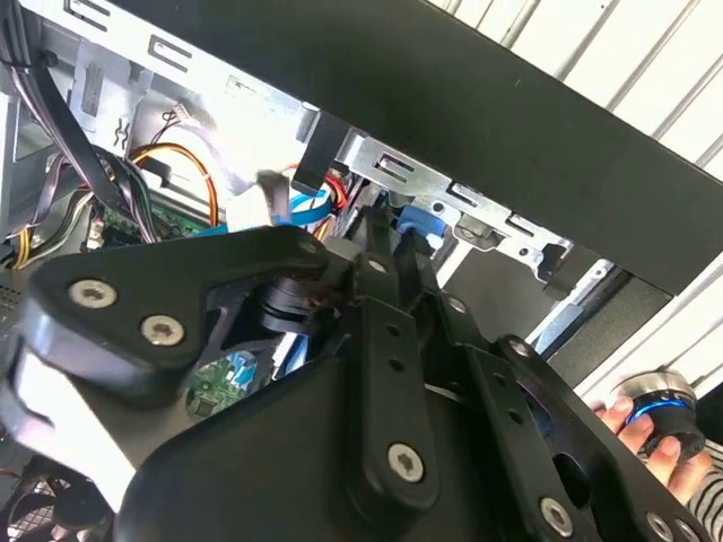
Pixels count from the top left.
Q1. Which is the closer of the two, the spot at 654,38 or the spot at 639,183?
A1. The spot at 639,183 is nearer.

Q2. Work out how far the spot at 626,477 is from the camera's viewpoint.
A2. It's about 8.5 cm away.

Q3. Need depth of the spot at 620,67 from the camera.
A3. About 27.5 cm from the camera.

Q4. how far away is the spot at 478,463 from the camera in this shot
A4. The camera is 7.8 cm from the spot at 478,463.

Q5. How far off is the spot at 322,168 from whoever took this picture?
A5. Estimated at 13.6 cm.

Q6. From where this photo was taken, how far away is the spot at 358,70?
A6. Looks like 11.6 cm.

